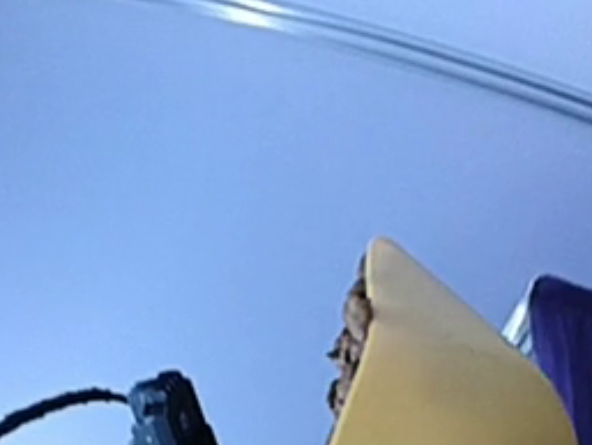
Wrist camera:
> How far is point <162, 321> from me, looking through this camera?
84.2 cm
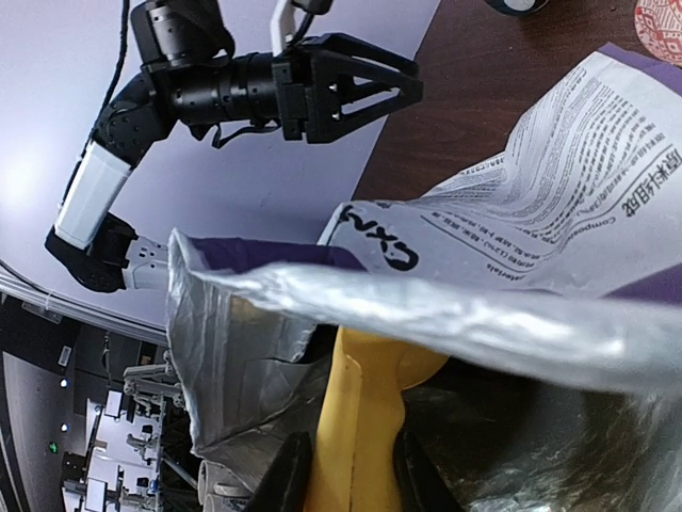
> How far is point <65, 84> from me, looking through this camera?
47.2 cm
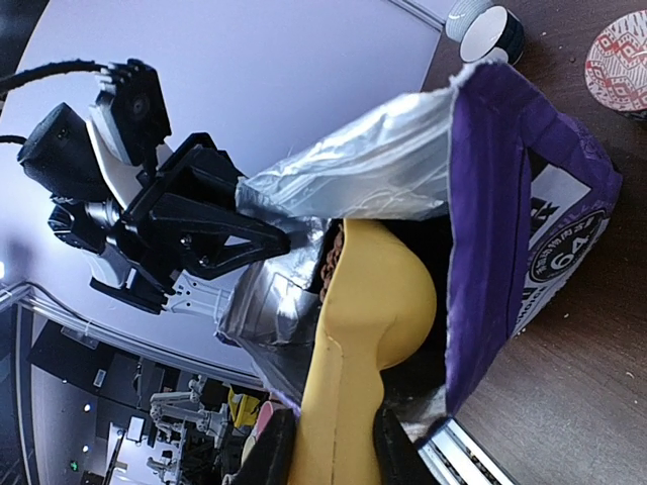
> How far is point <400, 61> from me, looking through this camera?
74.0 cm
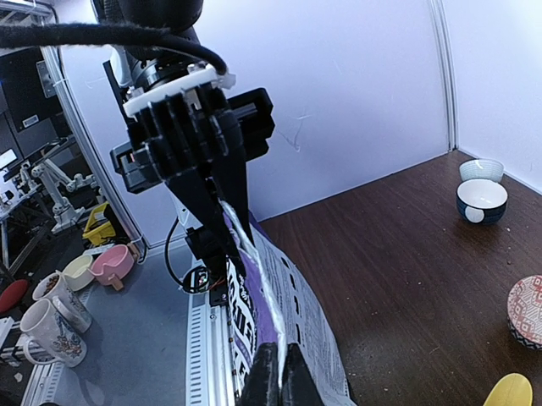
> How far is point <361, 294> from me, looking through this camera?
45.5 cm
